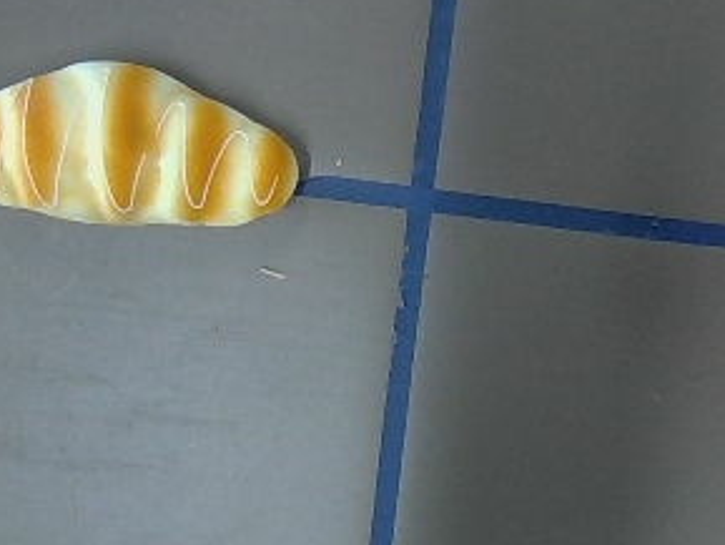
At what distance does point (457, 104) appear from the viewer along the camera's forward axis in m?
0.48

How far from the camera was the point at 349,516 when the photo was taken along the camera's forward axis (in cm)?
49.6

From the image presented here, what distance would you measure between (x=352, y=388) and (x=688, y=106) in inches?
7.06

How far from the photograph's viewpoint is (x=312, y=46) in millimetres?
478

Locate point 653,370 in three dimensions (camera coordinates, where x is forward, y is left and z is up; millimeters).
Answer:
(481, -122, -41)

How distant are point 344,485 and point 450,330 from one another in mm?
80

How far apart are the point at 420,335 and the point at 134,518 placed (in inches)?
5.61

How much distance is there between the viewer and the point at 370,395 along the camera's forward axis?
490 mm

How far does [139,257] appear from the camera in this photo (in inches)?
19.32

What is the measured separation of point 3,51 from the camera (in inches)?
19.15

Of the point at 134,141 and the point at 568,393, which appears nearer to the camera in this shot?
the point at 134,141

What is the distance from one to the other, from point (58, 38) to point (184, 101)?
6.1 centimetres

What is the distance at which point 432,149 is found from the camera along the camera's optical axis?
1.571 ft

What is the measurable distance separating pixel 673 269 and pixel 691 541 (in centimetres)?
11.8

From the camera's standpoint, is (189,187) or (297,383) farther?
(297,383)

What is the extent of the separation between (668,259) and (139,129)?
213 millimetres

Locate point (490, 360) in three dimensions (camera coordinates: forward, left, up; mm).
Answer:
(486, -53, -36)

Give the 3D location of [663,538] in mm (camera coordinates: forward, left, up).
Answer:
(488, -129, -114)

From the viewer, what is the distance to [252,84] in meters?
0.48

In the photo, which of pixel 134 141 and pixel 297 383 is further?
pixel 297 383

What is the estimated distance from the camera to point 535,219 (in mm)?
478
